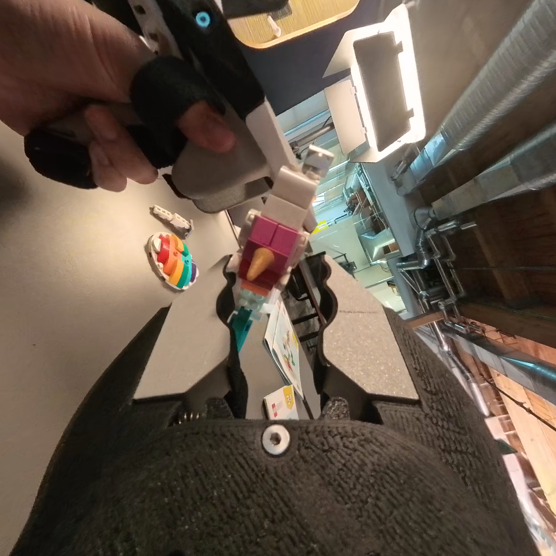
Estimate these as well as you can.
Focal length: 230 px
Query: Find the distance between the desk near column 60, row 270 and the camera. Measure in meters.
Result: 0.137 meters from the camera.
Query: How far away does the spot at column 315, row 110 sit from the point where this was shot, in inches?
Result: 177.7 inches.
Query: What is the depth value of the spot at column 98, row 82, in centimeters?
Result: 10.4 centimeters.
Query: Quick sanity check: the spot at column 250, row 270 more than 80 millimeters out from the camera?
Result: Yes
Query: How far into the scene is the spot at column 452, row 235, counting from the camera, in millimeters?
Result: Maybe 4089 millimeters.
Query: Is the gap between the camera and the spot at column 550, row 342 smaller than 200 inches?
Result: Yes
